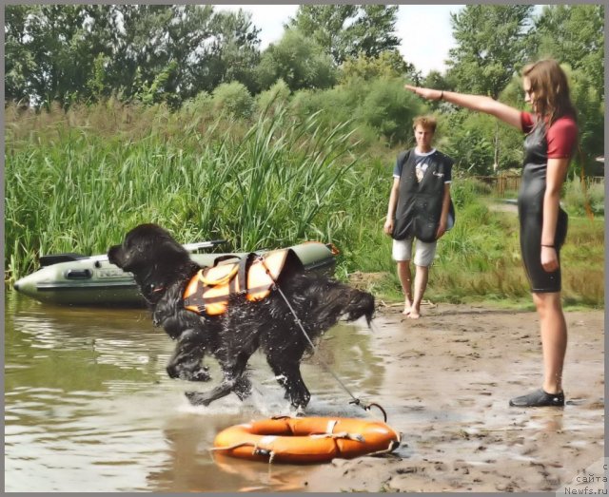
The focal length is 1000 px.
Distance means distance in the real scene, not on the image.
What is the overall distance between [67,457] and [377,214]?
9109 millimetres

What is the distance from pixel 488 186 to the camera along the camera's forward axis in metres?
20.1

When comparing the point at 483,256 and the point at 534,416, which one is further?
the point at 483,256

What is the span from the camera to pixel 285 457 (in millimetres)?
5004

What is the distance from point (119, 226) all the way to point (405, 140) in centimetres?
1136

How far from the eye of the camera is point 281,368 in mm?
5922

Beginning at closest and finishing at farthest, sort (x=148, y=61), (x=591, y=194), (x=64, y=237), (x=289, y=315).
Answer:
(x=289, y=315) < (x=64, y=237) < (x=591, y=194) < (x=148, y=61)

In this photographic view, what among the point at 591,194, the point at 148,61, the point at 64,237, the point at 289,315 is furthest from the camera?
the point at 148,61

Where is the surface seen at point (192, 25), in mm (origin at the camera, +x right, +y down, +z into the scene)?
(-3864, -7729, 34500)

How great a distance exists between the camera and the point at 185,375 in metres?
6.19

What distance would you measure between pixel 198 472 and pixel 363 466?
81cm

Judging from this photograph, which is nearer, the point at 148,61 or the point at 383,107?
the point at 383,107

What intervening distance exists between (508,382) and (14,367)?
12.1ft

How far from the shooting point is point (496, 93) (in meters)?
29.9

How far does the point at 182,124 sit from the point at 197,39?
2238cm

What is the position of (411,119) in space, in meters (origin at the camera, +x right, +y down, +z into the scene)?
(2.51, -3.03, 23.39)

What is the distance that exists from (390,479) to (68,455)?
1754 mm

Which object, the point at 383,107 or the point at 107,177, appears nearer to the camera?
the point at 107,177

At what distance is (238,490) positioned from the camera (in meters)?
4.68

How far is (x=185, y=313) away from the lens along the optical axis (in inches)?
243

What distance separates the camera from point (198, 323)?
6.12m

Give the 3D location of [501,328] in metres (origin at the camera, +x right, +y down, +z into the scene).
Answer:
(1.79, 0.73, 9.07)

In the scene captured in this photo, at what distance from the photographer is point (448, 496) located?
4.40m
